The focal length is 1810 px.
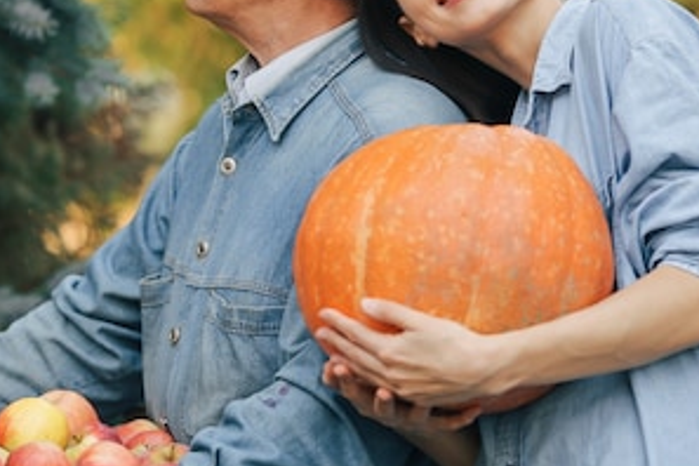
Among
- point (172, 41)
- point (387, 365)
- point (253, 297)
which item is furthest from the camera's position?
point (172, 41)

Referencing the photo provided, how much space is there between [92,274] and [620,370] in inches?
44.4

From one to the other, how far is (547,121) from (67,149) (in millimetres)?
2374

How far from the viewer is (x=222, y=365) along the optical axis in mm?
2743

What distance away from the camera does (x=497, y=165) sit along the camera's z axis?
2378 millimetres

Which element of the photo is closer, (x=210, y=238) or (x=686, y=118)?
(x=686, y=118)

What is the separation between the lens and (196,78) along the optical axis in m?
8.99

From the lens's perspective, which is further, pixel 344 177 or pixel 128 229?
pixel 128 229

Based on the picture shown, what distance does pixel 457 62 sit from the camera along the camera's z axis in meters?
2.91

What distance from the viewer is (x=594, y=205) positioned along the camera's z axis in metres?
2.39

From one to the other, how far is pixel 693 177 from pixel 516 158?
23 centimetres

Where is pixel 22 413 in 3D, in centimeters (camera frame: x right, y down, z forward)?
(-49, 27, 271)

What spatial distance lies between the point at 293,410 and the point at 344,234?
30 centimetres

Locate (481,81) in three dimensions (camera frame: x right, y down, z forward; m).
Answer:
(0.21, -0.24, 2.92)

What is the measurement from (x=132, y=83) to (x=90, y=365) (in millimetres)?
1272

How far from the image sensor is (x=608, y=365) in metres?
2.30

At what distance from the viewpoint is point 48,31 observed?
153 inches

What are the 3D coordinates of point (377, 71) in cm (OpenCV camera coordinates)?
(4, -25, 283)

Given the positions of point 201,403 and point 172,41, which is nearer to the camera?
point 201,403

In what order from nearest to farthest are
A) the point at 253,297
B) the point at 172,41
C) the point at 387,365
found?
the point at 387,365, the point at 253,297, the point at 172,41

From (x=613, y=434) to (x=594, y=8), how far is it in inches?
22.9

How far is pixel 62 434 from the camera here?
272cm

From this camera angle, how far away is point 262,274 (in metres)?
2.74
